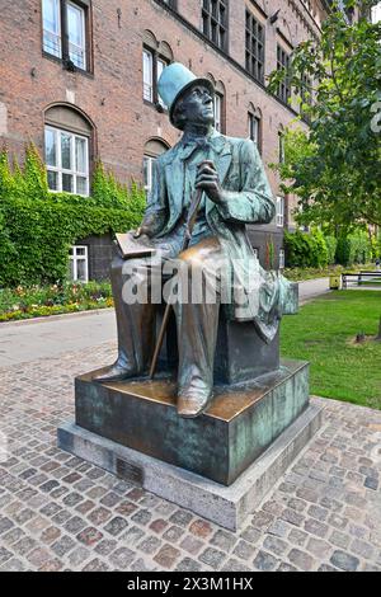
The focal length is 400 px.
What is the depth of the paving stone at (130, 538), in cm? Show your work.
Endpoints: (137, 525), (127, 546)
Actual span ≈ 12.4 cm
Span in pixels = √((137 − 127)² + (546 − 525)²) = 23 px
Depth = focal length × actual span / span in pixels = 400 × 12.4 / 23 = 215.7 cm
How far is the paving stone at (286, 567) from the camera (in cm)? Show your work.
Endpoints: (276, 568), (297, 570)
Actual span ≈ 9.8 cm
Span in pixels = √((297 − 276)² + (570 − 568)²) = 21 px
Depth = focal length × actual span / span in pixels = 400 × 9.8 / 21 = 186.7 cm
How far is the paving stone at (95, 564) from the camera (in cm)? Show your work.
Endpoints: (83, 567), (108, 568)
Actual span ≈ 11.8 cm
Span in pixels = √((108 − 83)² + (568 − 567)²) = 25 px
Depth = focal length × actual span / span in pixels = 400 × 11.8 / 25 = 188.8 cm
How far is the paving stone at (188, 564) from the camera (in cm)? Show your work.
Endpoints: (177, 565), (201, 565)
Actual span ≈ 11.6 cm
Span in pixels = 201 − 177 = 24 px
Depth = focal length × actual span / span in pixels = 400 × 11.6 / 24 = 193.3 cm
